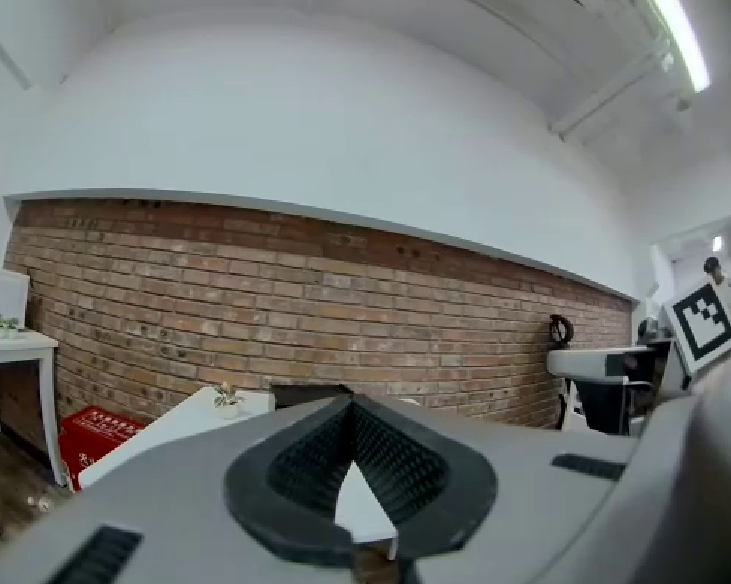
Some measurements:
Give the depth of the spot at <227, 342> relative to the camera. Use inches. 28.7 inches
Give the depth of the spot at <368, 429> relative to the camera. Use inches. 3.6 inches
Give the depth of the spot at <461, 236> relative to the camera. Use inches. 35.7 inches
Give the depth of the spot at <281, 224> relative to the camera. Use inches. 33.0 inches
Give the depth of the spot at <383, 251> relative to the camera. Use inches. 37.3 inches
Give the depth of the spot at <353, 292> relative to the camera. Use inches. 35.0 inches
